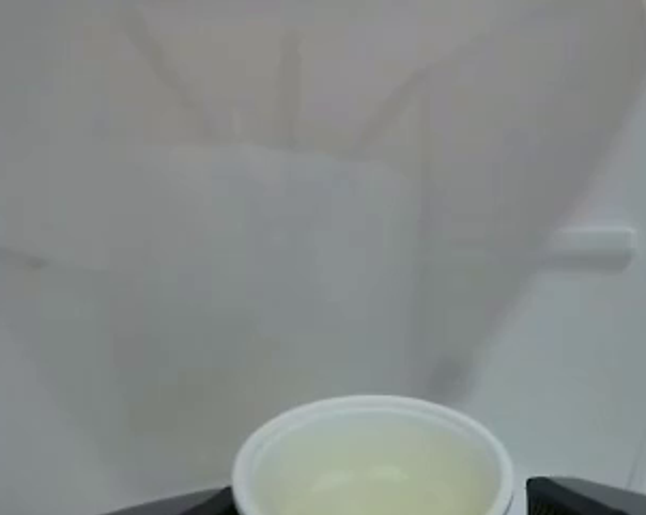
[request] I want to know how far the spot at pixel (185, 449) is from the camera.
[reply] About 0.166 m.
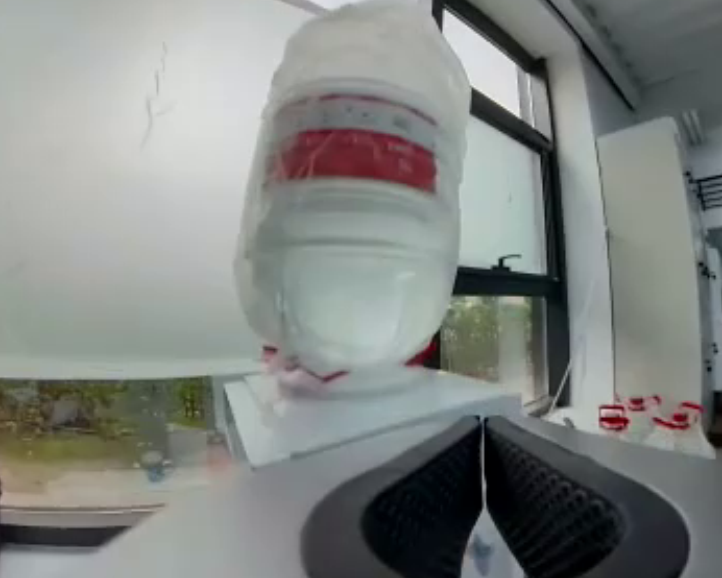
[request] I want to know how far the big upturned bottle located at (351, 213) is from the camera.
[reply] About 0.305 m.
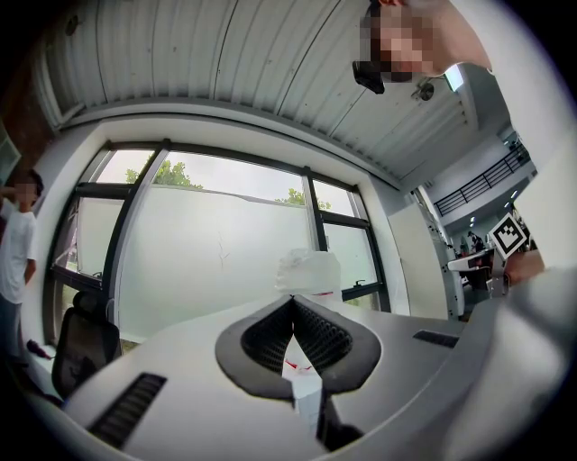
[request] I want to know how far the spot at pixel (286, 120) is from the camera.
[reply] About 1.259 m.
